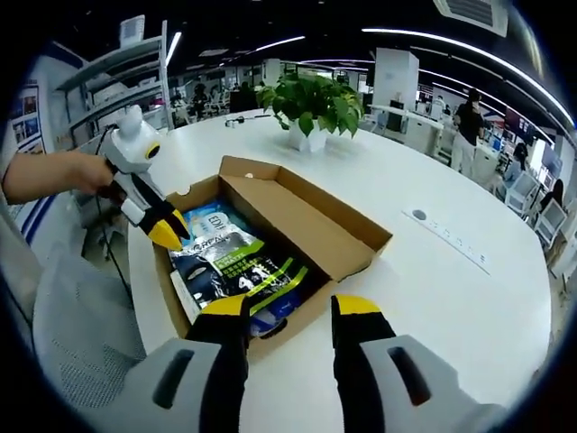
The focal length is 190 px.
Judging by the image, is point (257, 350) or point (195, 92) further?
point (195, 92)

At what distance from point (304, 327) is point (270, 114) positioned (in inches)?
57.86

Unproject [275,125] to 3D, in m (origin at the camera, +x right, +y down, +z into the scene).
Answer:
(-0.082, -0.507, 1.017)

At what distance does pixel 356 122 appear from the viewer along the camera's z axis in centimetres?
55.8

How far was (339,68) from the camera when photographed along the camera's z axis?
4.791 m

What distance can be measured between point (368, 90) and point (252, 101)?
403.6cm

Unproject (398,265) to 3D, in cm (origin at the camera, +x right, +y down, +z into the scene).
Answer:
(19.1, 9.1, 28.4)

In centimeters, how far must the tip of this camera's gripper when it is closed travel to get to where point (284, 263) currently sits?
9.3

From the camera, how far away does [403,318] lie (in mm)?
208

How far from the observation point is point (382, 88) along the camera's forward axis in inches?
158.88

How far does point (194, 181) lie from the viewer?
516 millimetres

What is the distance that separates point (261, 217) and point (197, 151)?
664 millimetres

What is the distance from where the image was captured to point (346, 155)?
0.655m

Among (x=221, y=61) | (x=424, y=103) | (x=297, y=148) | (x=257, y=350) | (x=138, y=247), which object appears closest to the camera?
(x=257, y=350)

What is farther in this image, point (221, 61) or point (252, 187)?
point (221, 61)

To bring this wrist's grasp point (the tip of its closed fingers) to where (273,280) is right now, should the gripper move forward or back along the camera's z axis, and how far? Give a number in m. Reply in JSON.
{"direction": "forward", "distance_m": 0.071}

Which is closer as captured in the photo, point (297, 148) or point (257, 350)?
point (257, 350)

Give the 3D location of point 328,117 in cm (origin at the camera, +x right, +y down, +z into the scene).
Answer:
(12.3, -30.2, 53.7)

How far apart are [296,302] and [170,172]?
2.087ft

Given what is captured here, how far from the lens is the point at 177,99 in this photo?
4.347m

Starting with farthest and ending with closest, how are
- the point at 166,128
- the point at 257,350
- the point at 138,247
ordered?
the point at 166,128 → the point at 138,247 → the point at 257,350

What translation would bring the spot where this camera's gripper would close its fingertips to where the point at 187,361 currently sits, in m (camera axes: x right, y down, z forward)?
(-0.048, -0.002, -0.083)

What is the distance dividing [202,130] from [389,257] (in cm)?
123.2

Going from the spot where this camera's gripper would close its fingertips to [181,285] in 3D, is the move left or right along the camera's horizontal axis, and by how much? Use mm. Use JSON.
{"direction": "left", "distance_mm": 140}

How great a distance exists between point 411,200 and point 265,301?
17.87 inches

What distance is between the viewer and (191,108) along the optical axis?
175.30 inches

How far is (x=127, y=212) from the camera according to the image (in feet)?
0.528
